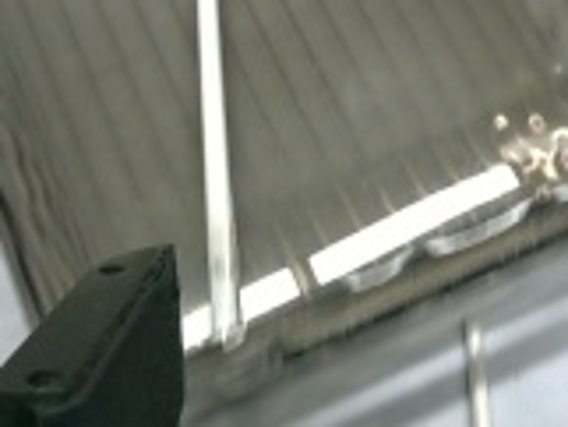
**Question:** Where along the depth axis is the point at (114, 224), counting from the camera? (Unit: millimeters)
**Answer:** about 211 mm

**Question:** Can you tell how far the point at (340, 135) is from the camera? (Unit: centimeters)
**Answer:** about 22.0 cm

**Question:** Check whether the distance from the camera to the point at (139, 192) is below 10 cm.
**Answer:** no

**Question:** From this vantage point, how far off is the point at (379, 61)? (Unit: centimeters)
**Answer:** about 22.8 cm

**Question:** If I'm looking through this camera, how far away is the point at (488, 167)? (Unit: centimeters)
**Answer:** about 21.6 cm

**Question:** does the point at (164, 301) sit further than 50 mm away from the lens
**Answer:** yes

